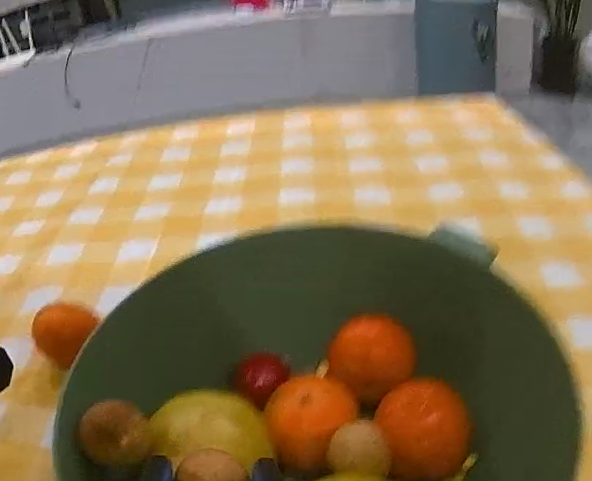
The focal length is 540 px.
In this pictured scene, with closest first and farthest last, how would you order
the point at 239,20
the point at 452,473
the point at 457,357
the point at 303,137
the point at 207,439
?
1. the point at 207,439
2. the point at 452,473
3. the point at 457,357
4. the point at 303,137
5. the point at 239,20

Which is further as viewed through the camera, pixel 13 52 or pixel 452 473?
pixel 13 52

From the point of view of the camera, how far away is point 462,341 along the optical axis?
0.806 ft

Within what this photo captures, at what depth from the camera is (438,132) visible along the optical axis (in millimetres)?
545

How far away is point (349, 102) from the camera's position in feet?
5.904

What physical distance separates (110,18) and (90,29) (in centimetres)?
8.4

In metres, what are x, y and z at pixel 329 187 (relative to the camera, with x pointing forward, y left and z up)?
(0.463, -0.029, 0.045)

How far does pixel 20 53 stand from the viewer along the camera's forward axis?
177.2cm

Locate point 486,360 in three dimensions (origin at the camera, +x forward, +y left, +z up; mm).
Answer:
(233, -87, -51)

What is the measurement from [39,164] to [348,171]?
1.186ft

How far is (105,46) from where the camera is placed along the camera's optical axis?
1627mm

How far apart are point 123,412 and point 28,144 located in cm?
187.8

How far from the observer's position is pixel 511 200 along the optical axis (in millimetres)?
427

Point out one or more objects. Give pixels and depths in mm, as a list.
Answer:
- green bowl (294, 281): 276 mm
- red fruit (262, 376): 260 mm

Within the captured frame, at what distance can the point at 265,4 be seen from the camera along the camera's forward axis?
173.6 centimetres

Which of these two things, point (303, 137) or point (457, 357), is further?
point (303, 137)

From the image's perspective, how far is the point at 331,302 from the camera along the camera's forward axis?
11.03 inches

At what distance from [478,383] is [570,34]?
1935 mm
